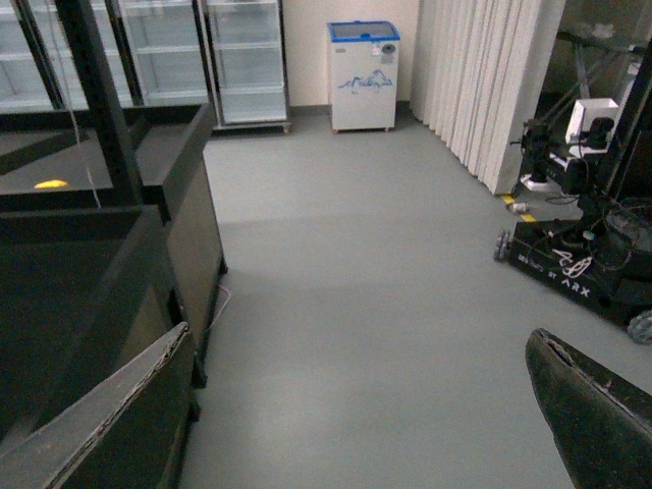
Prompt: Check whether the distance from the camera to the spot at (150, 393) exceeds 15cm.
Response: No

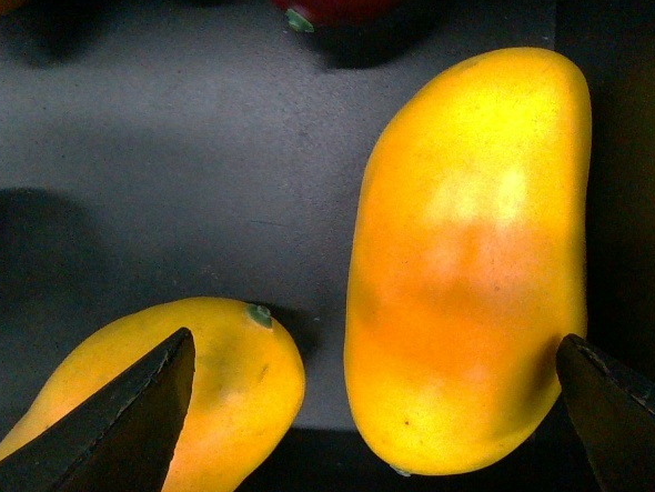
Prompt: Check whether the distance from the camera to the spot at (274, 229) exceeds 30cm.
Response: No

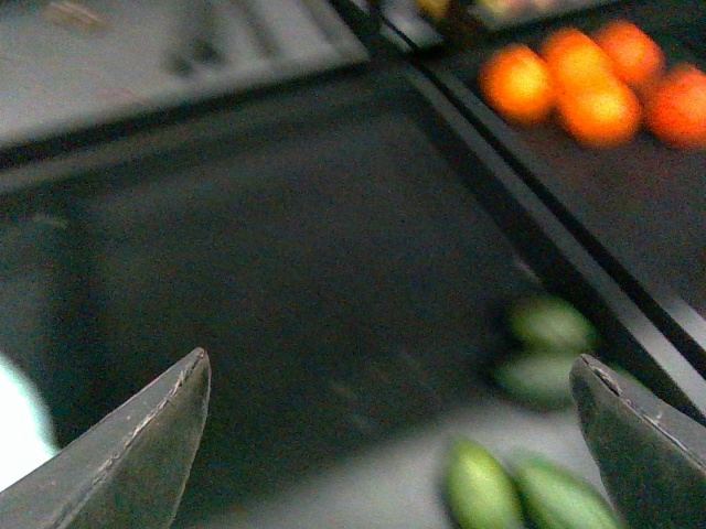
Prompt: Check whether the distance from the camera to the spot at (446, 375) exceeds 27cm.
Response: Yes

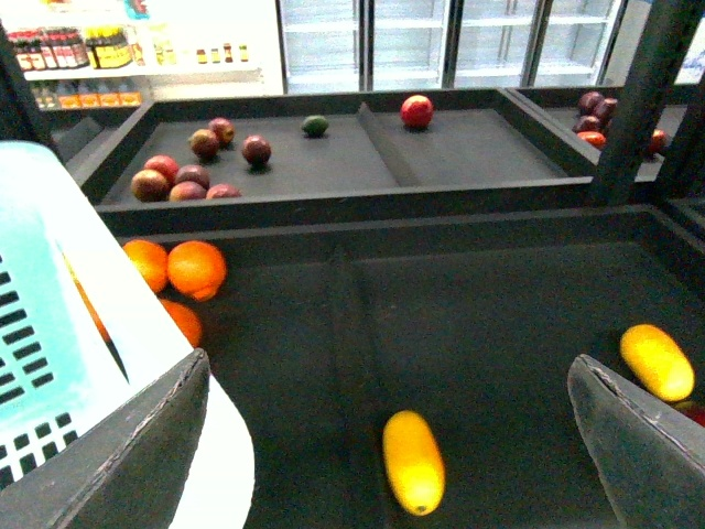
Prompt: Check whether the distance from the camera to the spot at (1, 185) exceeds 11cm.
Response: Yes

